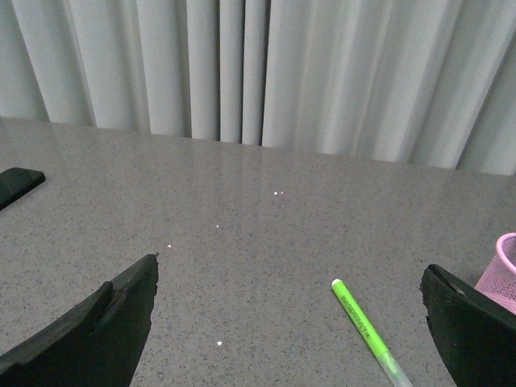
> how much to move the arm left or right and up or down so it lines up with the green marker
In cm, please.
11.7 cm to the right; 21.7 cm down
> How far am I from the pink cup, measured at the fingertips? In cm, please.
Around 33.0 cm
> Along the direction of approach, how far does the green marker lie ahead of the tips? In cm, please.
Around 9.9 cm
